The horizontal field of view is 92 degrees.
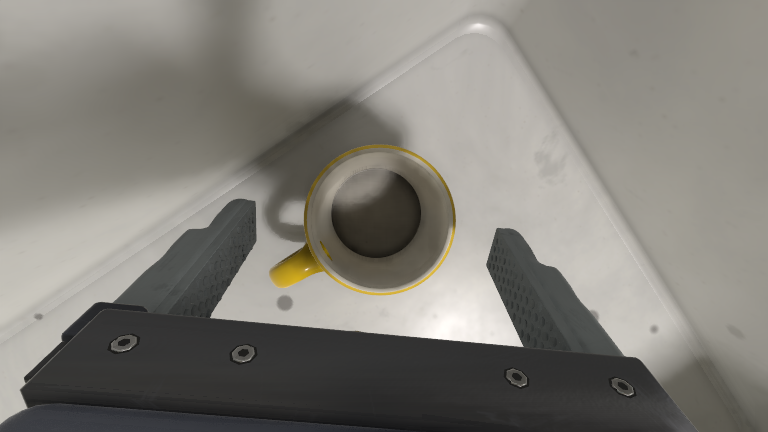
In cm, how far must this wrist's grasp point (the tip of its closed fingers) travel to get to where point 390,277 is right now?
6.3

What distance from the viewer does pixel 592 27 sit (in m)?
0.22

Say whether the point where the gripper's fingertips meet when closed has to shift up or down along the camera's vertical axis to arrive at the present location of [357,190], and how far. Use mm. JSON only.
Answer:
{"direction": "up", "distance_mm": 27}

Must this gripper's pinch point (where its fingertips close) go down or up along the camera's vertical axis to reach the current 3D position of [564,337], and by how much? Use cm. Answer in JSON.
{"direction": "down", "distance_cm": 2.5}

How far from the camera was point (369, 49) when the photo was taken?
0.23 meters

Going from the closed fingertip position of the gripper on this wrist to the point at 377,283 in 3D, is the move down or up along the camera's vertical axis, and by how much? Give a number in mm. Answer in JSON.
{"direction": "down", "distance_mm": 30}

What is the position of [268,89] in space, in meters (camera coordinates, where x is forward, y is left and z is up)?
(0.196, 0.061, 0.067)

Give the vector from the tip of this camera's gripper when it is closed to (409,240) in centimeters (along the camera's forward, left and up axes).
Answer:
(12.2, -2.3, -1.1)

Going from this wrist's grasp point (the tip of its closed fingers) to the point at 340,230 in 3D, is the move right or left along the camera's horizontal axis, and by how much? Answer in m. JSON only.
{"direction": "left", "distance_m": 0.029}

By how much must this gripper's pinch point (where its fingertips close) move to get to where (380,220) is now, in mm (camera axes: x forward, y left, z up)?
(120, -1, 5)

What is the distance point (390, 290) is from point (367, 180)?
109mm

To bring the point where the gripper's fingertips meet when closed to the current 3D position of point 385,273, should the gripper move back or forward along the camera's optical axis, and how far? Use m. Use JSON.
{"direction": "forward", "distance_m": 0.068}

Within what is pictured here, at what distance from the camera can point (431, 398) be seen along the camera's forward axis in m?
0.06

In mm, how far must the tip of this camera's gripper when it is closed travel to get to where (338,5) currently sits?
103

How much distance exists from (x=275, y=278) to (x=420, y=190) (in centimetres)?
11.3

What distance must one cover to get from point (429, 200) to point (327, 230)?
7.0 centimetres

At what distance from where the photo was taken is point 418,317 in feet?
0.97

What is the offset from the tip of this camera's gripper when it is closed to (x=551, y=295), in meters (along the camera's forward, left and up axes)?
(-0.045, -0.057, -0.017)

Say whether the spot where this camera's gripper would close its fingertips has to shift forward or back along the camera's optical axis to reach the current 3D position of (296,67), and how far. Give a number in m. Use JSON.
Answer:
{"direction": "forward", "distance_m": 0.029}

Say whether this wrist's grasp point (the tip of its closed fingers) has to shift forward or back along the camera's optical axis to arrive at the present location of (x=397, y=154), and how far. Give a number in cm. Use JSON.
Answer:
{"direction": "forward", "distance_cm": 3.1}
